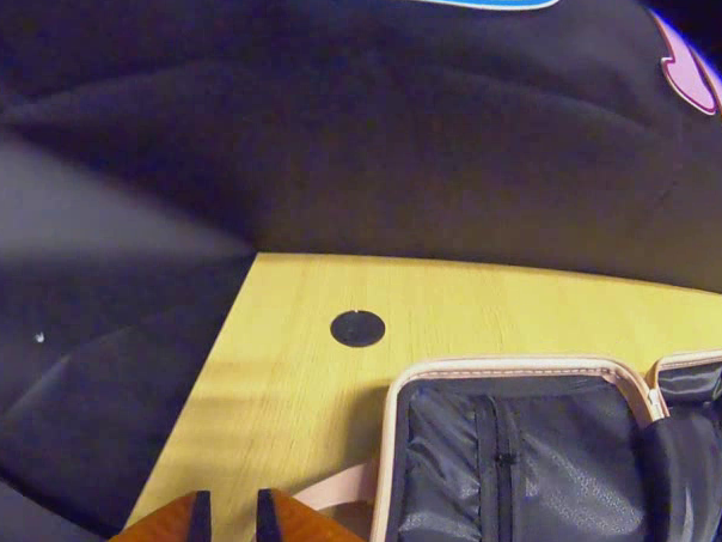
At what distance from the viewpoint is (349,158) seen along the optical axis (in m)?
0.351

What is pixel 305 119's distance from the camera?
30.9 cm

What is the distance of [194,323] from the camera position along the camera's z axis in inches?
18.67

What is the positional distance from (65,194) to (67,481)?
408mm

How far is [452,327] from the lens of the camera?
1.331 ft

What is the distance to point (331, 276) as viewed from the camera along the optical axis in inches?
18.60

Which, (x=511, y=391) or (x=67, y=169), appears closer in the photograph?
(x=511, y=391)

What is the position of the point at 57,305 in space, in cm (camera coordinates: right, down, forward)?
(-33.1, 3.5, 33.3)

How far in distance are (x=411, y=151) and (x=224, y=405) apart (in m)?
0.310

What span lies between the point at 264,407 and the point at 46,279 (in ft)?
0.946

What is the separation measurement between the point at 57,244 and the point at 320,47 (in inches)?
13.66

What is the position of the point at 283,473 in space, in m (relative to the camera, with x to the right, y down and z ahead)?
(-0.050, 0.173, 0.253)

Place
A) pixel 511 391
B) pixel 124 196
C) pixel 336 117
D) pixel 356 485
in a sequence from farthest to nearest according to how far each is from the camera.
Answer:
pixel 124 196
pixel 336 117
pixel 511 391
pixel 356 485

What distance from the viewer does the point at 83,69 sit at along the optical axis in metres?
0.225

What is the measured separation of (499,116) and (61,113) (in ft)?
1.287

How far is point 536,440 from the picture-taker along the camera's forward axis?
230mm

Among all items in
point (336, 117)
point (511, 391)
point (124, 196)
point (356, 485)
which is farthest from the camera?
point (124, 196)

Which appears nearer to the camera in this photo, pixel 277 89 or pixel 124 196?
pixel 277 89

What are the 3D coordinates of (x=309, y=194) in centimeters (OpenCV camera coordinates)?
(-5.1, -9.2, 40.1)

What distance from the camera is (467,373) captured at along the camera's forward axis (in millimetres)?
266

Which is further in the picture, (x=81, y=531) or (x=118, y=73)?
(x=81, y=531)

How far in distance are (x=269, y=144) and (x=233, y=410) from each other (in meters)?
0.275

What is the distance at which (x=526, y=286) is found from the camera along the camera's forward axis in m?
0.464
